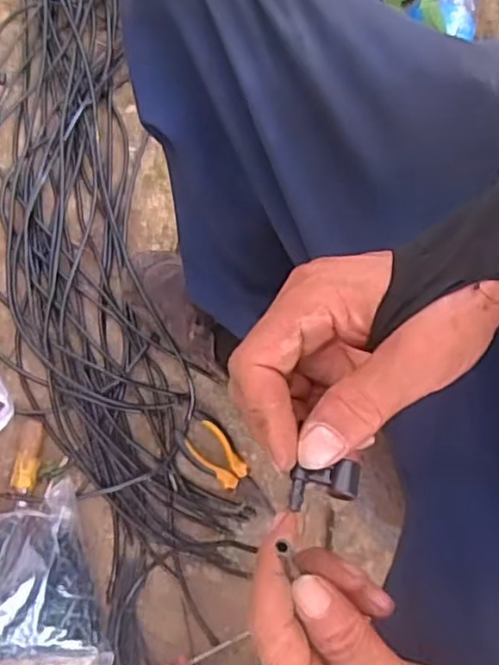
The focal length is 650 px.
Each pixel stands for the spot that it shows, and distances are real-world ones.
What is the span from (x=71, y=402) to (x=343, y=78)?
0.500 m

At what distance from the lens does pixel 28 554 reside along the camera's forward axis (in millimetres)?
676

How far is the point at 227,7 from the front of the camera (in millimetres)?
386

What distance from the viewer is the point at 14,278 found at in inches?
30.30

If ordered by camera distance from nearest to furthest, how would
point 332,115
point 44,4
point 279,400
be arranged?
point 279,400, point 332,115, point 44,4

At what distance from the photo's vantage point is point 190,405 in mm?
777

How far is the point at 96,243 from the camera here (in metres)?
0.808

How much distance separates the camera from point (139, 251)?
2.576ft

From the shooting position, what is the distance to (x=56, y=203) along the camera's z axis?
31.27 inches

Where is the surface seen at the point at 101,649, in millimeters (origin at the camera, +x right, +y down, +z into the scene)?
(-162, 340, 706)

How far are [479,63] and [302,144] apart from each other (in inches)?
4.31

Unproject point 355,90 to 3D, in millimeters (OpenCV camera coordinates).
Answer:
(62, -145, 390)

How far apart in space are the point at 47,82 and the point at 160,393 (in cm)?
44.5

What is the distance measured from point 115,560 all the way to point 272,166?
1.735 feet

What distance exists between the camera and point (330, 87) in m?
0.392

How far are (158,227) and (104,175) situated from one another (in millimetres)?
100

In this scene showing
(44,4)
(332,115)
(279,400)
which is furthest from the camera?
(44,4)

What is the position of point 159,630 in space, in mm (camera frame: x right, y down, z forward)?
(-103, 330, 733)

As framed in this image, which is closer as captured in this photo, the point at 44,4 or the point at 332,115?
the point at 332,115

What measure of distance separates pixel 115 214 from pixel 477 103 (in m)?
0.520

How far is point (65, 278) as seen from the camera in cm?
77.5

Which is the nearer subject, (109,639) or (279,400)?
(279,400)
